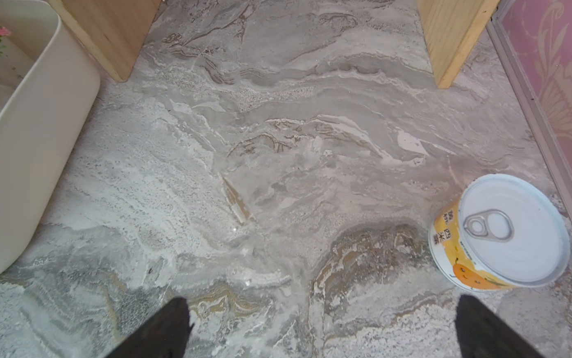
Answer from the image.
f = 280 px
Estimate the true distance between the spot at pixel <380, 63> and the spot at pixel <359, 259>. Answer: Around 22.5 cm
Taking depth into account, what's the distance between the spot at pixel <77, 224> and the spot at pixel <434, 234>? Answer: Around 32.1 cm
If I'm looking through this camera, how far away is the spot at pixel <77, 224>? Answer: Around 28.1 cm
